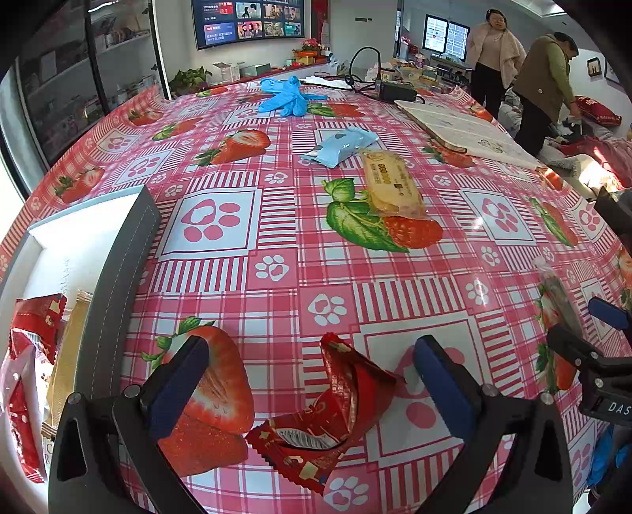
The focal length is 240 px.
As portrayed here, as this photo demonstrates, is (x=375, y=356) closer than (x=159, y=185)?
Yes

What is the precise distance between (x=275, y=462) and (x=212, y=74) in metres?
2.38

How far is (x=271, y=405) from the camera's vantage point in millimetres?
97

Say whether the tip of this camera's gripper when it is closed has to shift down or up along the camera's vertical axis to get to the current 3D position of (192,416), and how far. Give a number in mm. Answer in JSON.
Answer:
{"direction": "down", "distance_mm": 35}

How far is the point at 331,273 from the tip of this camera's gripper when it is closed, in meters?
0.04

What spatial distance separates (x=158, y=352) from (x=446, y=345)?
156mm

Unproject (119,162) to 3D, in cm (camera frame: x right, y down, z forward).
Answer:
(-29.0, -16.3, 25.4)

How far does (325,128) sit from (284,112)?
2.96 inches

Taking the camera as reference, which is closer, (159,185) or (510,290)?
(510,290)

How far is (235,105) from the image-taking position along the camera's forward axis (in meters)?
0.35

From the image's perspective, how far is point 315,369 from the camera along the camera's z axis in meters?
0.11

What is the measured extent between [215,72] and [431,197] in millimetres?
2318

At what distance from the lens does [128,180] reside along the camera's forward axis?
211mm

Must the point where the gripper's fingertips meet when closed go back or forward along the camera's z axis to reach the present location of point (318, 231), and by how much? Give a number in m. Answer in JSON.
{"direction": "forward", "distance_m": 0.026}

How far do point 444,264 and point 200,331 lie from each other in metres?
0.15

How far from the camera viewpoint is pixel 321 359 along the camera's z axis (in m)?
0.11

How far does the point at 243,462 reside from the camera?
8.0 cm

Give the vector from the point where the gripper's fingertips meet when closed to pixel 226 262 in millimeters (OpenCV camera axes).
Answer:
(-51, -40, 12)

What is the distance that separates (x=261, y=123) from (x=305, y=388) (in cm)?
30.7

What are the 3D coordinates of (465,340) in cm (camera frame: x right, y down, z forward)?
(8.6, 3.9, 11.2)

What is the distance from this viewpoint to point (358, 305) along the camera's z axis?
12.7 centimetres

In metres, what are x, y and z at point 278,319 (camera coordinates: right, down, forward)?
(-0.017, 0.025, 0.122)

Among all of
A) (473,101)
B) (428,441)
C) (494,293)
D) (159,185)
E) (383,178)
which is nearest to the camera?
(428,441)

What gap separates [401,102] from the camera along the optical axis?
1.081 ft

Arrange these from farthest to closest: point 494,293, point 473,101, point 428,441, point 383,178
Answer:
point 473,101
point 383,178
point 494,293
point 428,441

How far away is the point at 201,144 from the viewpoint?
24.7cm

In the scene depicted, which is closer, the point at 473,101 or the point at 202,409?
the point at 202,409
